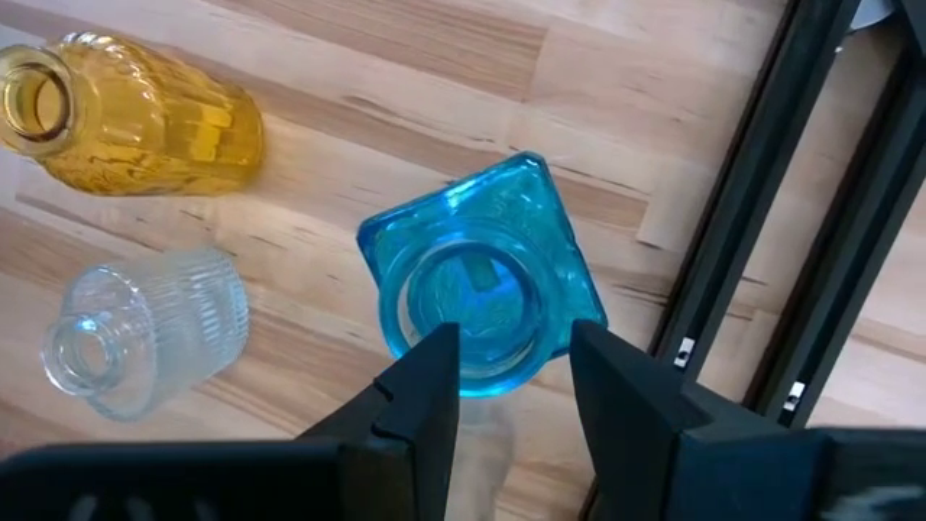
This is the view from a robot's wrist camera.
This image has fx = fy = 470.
Where's the amber vase at <138, 123> relative to the claw, left or right?
A. left B. right
Answer: A
Where does the square teal vase at <485, 275> sit laterally compared with the fingertips?
Answer: 0.7cm to the left
If the hand keeps moving straight where it points, how far until the fingertips are level with the square teal vase at <485, 275>?
Answer: 1.8cm
Robot, how far forward along the approach axis is the amber vase at <138, 123> from your fingertips?
A. 3.1cm B. 4.9cm C. 7.6cm
Answer: C
In the wrist cam view, is the amber vase at <138, 123> up or down from where the gripper points, and by how much?
A. 4.3cm down B. 4.3cm up
Answer: B
